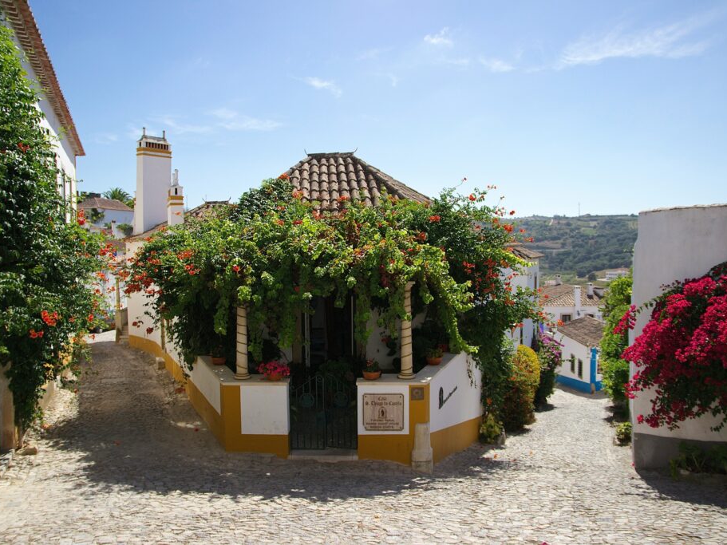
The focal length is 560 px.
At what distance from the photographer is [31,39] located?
32.6 feet

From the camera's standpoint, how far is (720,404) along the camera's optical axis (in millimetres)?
8426

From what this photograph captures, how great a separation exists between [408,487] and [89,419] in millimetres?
6748

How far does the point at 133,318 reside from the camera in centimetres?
1970

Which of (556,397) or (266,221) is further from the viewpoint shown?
(556,397)

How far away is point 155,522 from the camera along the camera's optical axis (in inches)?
249

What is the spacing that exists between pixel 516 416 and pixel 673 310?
648 centimetres

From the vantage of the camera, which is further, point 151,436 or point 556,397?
point 556,397

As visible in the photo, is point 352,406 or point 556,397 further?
point 556,397

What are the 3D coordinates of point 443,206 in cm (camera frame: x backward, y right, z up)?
(-1102, 156, 130)

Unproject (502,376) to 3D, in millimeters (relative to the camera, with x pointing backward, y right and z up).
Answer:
(-12157, 3002, -2241)

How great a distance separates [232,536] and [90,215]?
9.42m

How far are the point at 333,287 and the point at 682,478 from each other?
654 cm

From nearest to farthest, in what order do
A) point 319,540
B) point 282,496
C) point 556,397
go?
point 319,540 → point 282,496 → point 556,397

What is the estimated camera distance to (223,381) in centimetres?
939

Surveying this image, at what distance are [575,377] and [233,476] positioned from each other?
2765 cm

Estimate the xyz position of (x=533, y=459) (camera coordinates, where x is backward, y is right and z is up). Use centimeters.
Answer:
(-1104, 334, -366)

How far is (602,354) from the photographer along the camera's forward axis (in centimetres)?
1664

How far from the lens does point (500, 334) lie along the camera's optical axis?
11.4m

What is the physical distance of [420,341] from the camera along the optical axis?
11002mm

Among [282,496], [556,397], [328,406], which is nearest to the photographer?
[282,496]

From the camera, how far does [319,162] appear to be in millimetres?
15186

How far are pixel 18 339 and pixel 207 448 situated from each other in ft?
11.2
